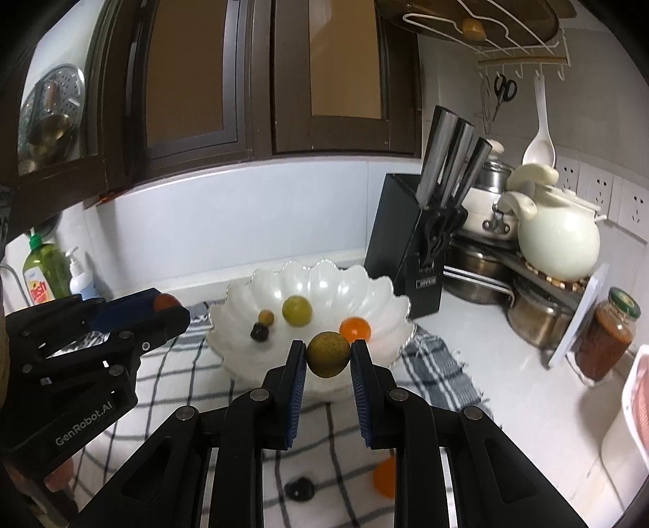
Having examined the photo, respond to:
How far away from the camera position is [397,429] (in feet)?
0.22

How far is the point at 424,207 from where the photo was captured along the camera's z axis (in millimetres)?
303

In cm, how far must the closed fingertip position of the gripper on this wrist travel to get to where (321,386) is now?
18.2

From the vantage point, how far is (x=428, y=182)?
278 mm

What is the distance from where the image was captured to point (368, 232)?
0.53m

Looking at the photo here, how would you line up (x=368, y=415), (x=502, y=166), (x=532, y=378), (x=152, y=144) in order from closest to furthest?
(x=368, y=415), (x=532, y=378), (x=502, y=166), (x=152, y=144)

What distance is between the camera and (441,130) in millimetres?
224

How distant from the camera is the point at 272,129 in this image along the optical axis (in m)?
0.43

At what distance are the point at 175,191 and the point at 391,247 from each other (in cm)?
38.9

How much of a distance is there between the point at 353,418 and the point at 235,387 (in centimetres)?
15.8

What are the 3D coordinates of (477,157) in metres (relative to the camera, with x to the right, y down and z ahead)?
(0.190, -0.156, 0.250)

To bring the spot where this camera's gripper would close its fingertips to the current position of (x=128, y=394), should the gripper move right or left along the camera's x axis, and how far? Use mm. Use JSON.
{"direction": "left", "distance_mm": 80}

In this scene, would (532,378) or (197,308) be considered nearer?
(532,378)

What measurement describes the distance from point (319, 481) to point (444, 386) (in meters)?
0.20

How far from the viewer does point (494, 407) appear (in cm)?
24.1

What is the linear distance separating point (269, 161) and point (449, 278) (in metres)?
0.43

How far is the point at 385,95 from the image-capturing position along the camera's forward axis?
1.492 ft

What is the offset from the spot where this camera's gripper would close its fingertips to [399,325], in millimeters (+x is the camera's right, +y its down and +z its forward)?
(95, 25, 198)

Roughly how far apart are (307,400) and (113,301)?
24.0cm

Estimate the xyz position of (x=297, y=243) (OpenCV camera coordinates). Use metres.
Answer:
(-0.060, -0.072, 0.491)

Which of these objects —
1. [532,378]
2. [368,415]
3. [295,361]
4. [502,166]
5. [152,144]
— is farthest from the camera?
[152,144]

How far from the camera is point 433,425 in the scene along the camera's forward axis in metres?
0.06

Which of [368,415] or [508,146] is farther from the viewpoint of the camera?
[508,146]

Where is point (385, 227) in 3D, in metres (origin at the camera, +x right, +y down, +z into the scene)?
(0.094, -0.085, 0.397)

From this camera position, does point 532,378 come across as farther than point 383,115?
No

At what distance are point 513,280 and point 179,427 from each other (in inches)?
19.33

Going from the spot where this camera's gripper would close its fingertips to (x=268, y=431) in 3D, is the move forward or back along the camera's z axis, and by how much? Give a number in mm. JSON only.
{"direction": "back", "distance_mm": 62}
